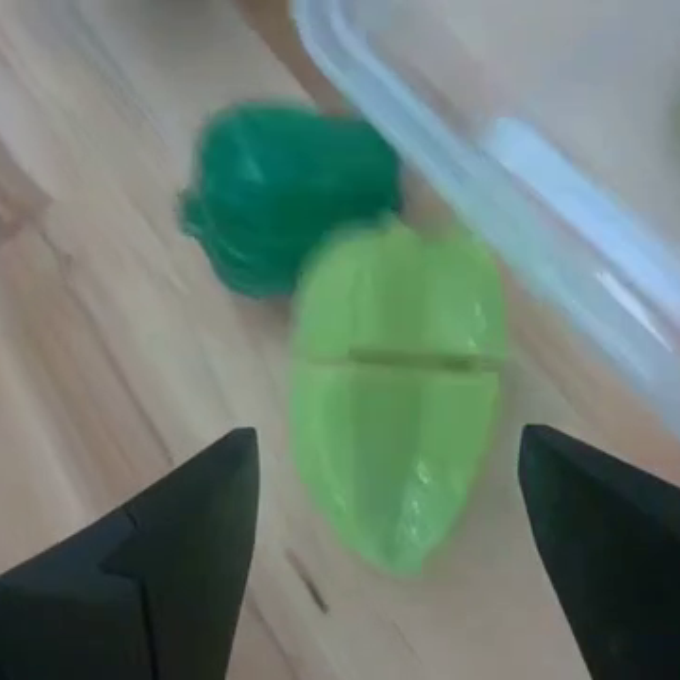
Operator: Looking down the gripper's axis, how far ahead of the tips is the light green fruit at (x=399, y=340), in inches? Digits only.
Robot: 1.2
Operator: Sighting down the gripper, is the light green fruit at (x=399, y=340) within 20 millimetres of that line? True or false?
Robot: true
